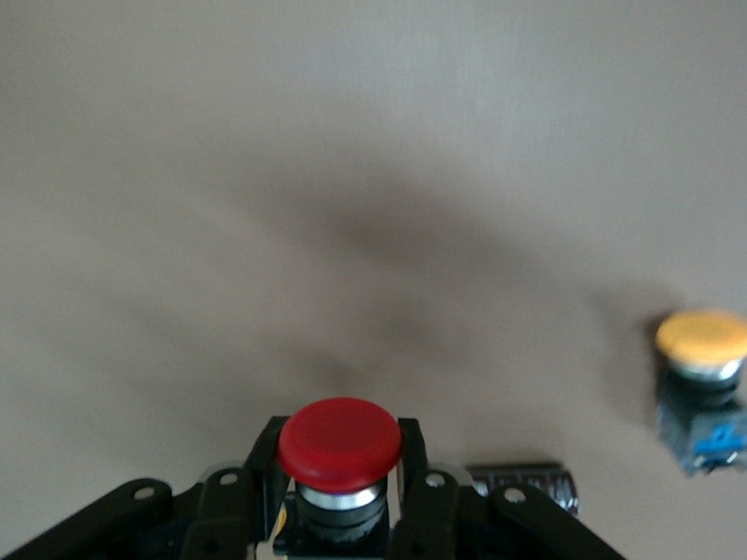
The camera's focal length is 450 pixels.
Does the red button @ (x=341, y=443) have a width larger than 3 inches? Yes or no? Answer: no
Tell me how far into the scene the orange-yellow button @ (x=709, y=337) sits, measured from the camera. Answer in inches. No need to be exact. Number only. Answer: 8
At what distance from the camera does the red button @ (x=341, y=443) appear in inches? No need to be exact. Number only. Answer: 5
